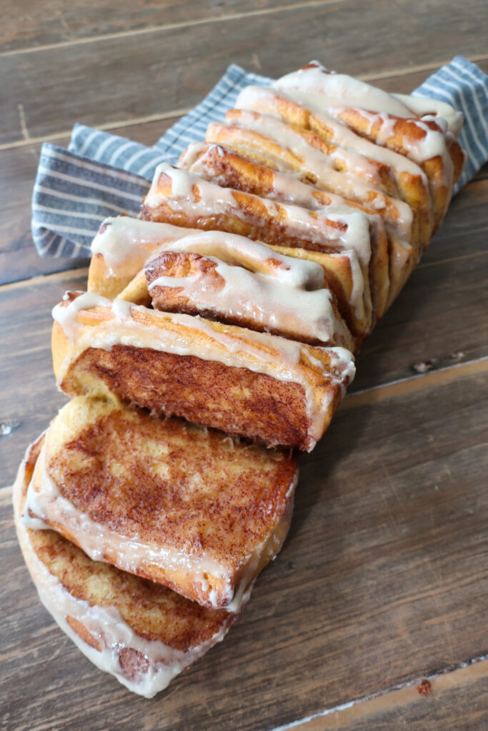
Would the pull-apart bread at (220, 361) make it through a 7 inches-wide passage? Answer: Yes.
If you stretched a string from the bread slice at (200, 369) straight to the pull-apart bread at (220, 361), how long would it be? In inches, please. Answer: Approximately 0.5 inches.
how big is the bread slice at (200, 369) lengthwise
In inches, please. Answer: Approximately 4.2 inches.
